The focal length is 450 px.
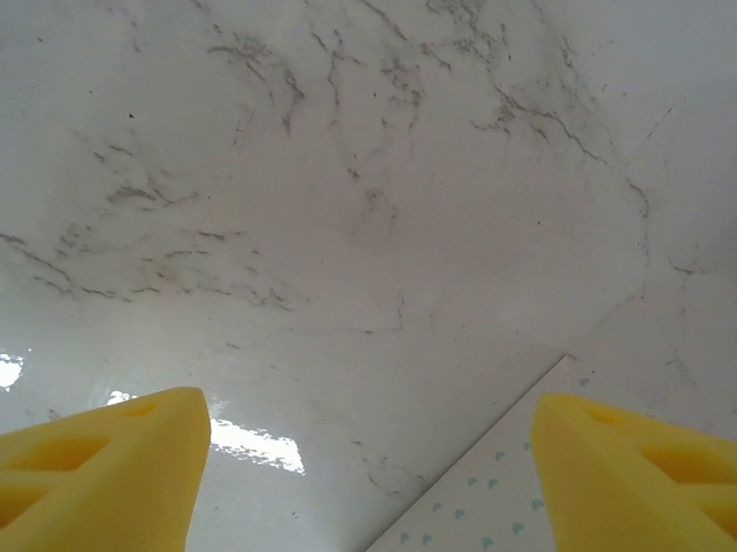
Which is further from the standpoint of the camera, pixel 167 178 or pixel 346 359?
pixel 346 359

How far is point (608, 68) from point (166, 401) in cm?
15.5

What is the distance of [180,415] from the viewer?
0.271ft

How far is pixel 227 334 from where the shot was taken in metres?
0.122

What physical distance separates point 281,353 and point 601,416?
3.25 inches

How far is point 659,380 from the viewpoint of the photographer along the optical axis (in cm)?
18.7

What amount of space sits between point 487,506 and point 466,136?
0.374 feet

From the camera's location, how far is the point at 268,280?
0.400 feet

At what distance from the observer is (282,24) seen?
0.107 metres

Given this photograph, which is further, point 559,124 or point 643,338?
point 643,338

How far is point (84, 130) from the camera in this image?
3.92 inches

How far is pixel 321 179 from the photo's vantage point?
0.120m

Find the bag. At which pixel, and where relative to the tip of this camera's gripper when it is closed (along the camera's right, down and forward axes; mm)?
(483,500), offset (36, 43, 48)

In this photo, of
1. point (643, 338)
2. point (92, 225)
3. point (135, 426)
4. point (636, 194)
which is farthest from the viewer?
point (643, 338)

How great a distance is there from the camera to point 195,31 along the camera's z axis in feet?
0.334

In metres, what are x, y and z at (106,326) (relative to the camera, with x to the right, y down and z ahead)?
(-0.065, 0.013, 0.111)

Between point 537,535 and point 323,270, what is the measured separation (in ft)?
0.315

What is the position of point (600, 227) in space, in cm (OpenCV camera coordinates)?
(8.2, -1.7, 15.5)
